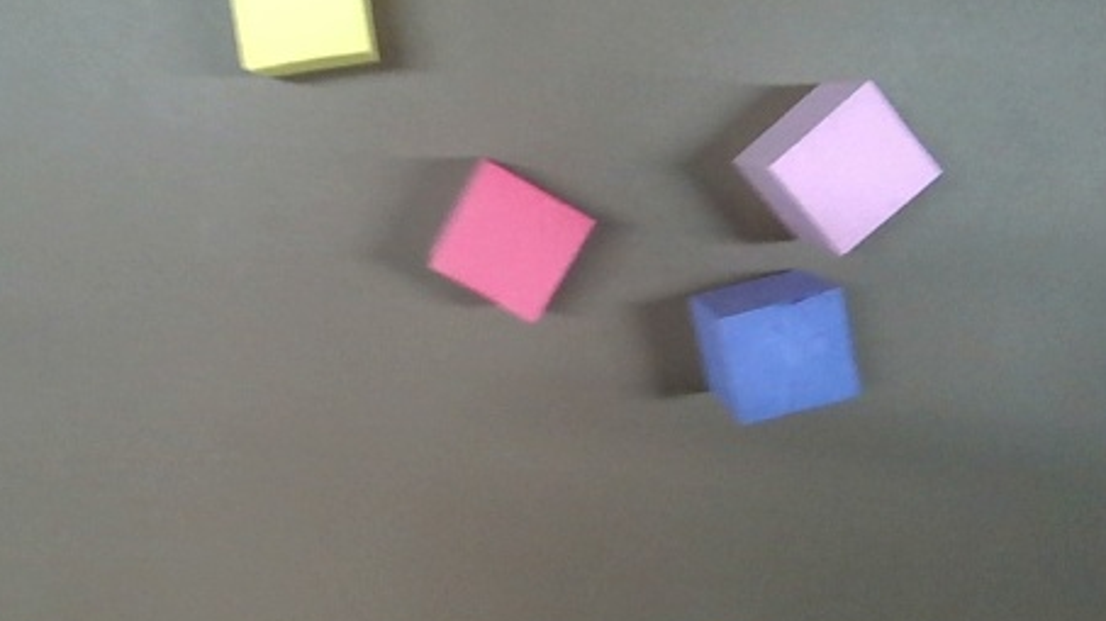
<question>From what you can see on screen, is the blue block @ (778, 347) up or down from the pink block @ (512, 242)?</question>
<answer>down</answer>
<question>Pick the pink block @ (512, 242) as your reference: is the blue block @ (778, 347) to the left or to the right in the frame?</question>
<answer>right</answer>
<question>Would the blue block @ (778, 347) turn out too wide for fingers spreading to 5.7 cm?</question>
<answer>yes</answer>
